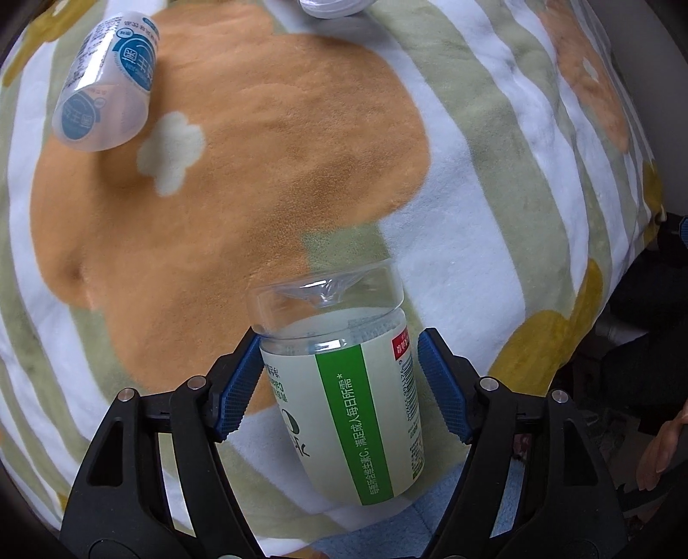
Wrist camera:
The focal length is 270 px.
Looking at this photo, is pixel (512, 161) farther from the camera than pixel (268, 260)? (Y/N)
Y.
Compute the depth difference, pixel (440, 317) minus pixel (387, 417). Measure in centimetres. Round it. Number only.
5
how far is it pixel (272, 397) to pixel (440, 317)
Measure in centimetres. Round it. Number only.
9
